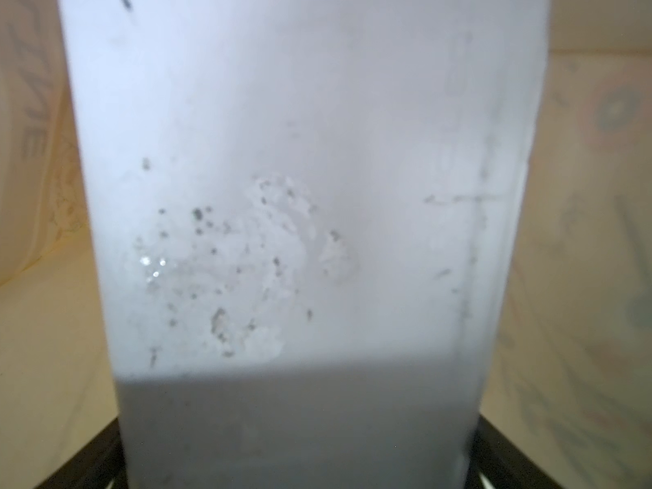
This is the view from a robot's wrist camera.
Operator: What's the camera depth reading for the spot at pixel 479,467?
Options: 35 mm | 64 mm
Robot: 64 mm
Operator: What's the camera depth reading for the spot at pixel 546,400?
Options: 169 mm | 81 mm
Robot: 169 mm
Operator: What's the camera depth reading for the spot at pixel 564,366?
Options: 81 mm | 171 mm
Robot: 171 mm
